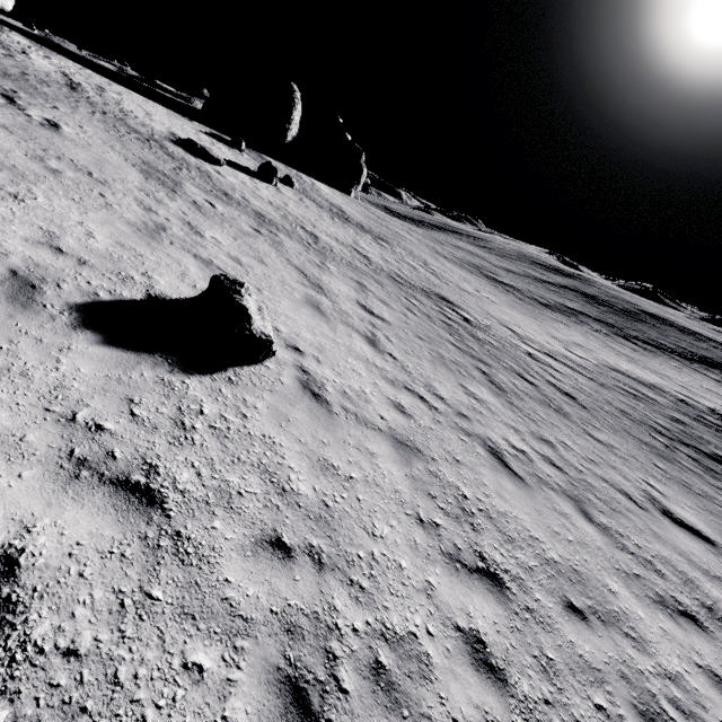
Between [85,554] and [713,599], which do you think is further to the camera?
[713,599]

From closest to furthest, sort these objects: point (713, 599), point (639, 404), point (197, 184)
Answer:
point (713, 599) → point (197, 184) → point (639, 404)

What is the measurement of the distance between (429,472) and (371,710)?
11.0 feet

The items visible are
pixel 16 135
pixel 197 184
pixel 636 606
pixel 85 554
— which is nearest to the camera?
pixel 85 554

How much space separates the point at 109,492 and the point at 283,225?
14895 mm

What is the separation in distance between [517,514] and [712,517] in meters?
8.19

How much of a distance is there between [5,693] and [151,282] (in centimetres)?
572

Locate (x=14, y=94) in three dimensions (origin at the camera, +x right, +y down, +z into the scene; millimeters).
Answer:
(-10683, -8216, 11117)

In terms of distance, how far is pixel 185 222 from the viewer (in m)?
9.86

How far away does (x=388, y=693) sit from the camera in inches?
116

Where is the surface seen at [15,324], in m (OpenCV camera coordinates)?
(-3.97, -0.42, 4.14)

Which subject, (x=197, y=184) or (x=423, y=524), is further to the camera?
(x=197, y=184)

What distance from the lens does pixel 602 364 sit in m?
22.6

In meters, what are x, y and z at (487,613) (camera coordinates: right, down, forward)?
(1.44, 2.87, 4.11)

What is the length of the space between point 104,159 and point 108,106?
9593mm

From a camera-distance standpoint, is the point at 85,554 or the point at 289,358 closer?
the point at 85,554

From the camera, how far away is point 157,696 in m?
2.29

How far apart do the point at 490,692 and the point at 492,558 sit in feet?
5.42

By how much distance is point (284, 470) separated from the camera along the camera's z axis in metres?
4.36

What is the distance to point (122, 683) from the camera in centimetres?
226

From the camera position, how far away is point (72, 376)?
3953mm

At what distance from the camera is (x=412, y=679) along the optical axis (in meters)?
3.13

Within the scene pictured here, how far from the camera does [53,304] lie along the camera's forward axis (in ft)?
15.5
